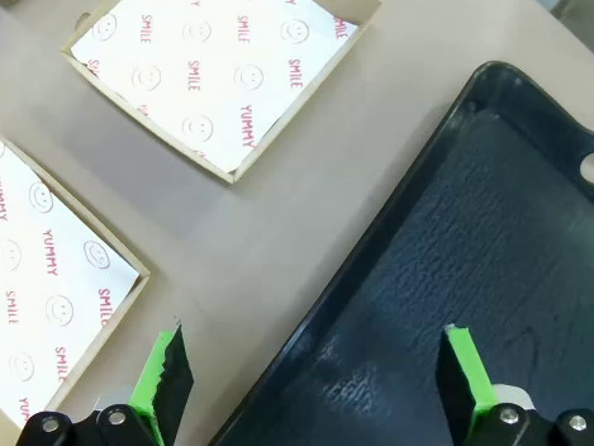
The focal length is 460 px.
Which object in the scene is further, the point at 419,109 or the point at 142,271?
the point at 419,109

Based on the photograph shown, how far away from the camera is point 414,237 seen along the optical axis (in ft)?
0.842

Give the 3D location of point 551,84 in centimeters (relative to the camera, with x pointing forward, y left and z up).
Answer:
(28.3, -18.1, 9.9)

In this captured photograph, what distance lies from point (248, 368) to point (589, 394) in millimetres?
231

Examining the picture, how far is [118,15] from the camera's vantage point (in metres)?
0.242

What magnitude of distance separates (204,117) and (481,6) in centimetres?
20.8

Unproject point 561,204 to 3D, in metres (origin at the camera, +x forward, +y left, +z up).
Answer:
(0.273, -0.177, 0.012)

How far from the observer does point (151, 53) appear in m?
0.253

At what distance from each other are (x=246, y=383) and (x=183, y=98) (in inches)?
6.41

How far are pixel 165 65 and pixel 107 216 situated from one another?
0.308 feet

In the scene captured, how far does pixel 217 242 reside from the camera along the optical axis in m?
0.247

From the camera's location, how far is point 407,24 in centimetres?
27.6

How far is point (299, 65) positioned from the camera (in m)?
0.263

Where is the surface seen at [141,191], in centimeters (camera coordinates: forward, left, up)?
(24.5, 8.7, 1.7)

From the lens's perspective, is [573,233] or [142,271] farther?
[573,233]

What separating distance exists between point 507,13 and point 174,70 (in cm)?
23.5

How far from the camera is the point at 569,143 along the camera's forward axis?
0.269 metres

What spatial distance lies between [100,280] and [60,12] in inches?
7.02

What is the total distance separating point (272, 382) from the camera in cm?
22.6

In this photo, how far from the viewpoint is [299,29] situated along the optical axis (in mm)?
267
